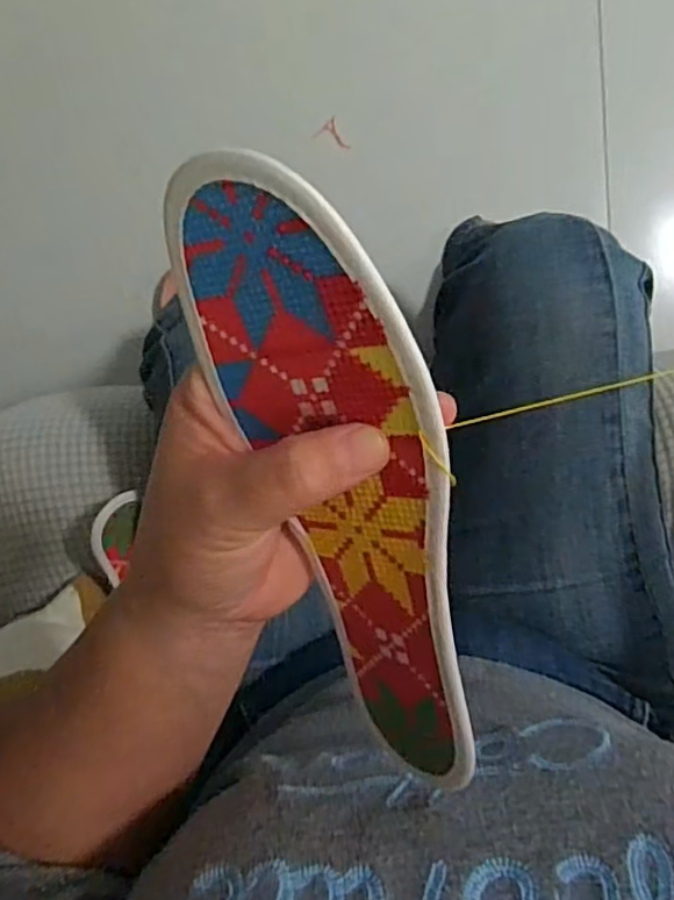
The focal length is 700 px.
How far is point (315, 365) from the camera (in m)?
0.208
